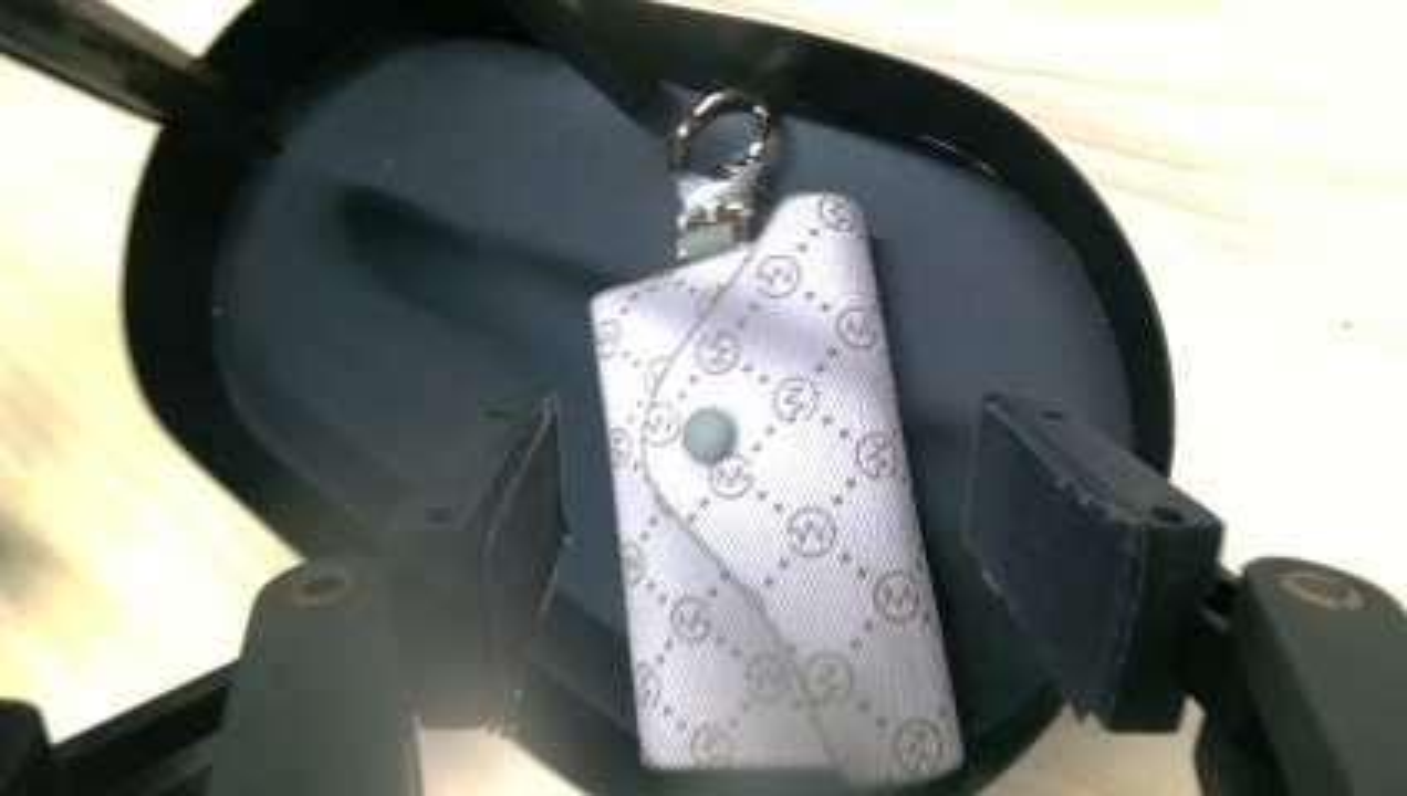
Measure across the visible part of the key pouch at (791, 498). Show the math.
True span ≈ 5.9 cm
Edge pixels: (617, 528), (911, 479)
Span in the image = √((911 − 617)² + (528 − 479)²) = 298 px
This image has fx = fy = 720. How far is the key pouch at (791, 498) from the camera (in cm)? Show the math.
Distance = focal length × true span / span in the image = 720 × 5.9 / 298 = 14.3 cm
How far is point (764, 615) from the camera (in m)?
0.132
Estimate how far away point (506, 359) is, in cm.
19.4
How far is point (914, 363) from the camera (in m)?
0.149
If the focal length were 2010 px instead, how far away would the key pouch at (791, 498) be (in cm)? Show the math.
Distance = focal length × true span / span in the image = 2010 × 5.9 / 298 = 39.8 cm
